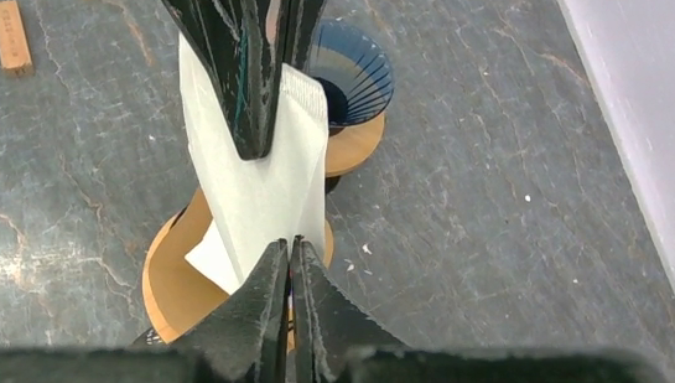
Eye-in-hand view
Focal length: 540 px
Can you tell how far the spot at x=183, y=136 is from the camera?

Its depth is about 49.7 cm.

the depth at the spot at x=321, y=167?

14.4 cm from the camera.

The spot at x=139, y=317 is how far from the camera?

42.8 cm from the camera.

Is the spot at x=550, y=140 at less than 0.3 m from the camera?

no

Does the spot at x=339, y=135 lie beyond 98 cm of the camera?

no

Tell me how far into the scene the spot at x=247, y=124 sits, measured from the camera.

Approximately 14.8 cm.

